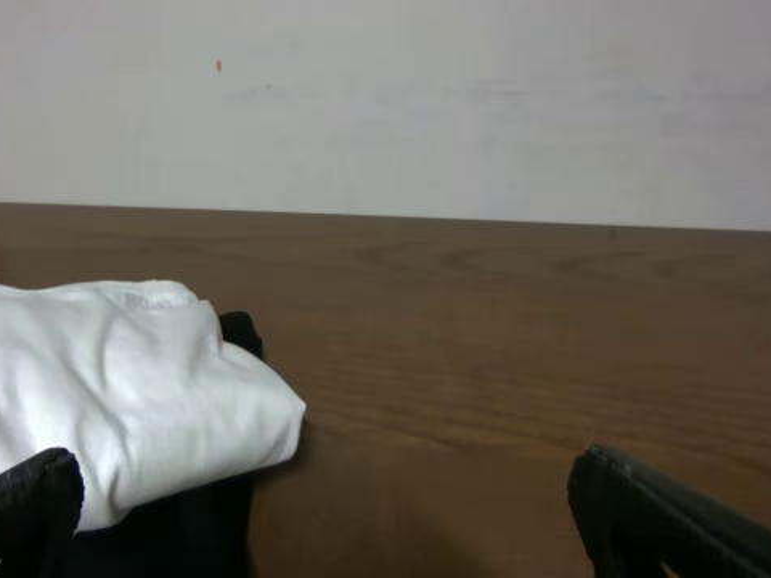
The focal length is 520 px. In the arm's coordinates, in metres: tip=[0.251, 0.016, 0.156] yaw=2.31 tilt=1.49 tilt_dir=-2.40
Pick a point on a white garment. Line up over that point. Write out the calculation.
White garment: at (90, 368)
Going straight down, the gripper lands: below the picture
Error right in the picture ≈ -0.108 m
Error up in the picture ≈ 0.122 m
Picture right, in the arm's axes = (cos(yaw), sin(yaw)) = (cos(2.31), sin(2.31)) = (-0.674, 0.739)
Picture up, in the arm's axes = (-sin(yaw), cos(yaw)) = (-0.739, -0.674)
Move = error right * picture right + error up * picture up = -0.108 * (-0.674, 0.739) + 0.122 * (-0.739, -0.674) = (-0.017, -0.162) m
New position = tip + move = (0.251, 0.016) + (-0.017, -0.162) = (0.234, -0.146) m
Distance to move = sqrt((-0.017)^2 + (-0.162)^2) = 0.163 m
Lined up to begin with (within 0.02 m)? 0.163 >= 0.02, so no
